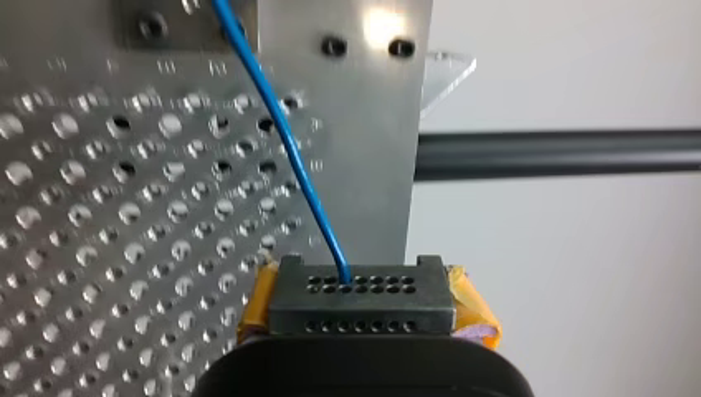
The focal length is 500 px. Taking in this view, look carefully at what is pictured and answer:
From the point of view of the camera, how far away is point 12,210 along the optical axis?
20.8 centimetres

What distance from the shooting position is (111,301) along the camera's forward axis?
234 mm

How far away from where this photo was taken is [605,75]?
11.52 inches

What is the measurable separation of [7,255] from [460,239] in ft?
0.800

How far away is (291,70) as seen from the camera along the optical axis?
212 millimetres

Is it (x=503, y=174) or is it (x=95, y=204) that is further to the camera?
(x=503, y=174)

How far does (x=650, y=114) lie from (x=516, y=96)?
0.097 m

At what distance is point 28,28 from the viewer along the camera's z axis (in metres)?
0.184

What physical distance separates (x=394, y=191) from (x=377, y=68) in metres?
0.060

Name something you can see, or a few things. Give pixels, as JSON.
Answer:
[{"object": "black plug", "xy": [361, 301]}]

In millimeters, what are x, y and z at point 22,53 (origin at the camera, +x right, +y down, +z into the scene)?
(-124, -60, 187)

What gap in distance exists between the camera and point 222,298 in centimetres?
24.7

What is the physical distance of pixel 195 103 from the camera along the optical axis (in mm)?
209

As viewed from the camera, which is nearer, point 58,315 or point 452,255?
point 58,315

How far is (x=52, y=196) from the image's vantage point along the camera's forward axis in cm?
20.9

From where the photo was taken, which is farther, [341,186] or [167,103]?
[341,186]

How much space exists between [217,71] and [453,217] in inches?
6.77

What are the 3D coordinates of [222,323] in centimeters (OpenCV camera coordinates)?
(-6.6, 5.6, 25.2)
